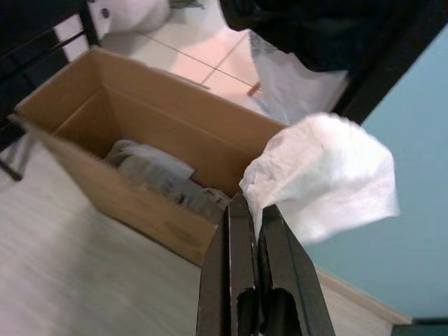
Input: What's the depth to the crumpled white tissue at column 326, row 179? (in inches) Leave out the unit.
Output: 3.8
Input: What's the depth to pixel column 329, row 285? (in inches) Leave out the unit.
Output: 29.1
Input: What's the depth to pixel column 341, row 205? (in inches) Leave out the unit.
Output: 4.3
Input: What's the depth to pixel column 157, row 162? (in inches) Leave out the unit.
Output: 27.0
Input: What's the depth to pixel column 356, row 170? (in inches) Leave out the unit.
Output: 4.0
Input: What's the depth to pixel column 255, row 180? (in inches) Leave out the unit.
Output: 3.9
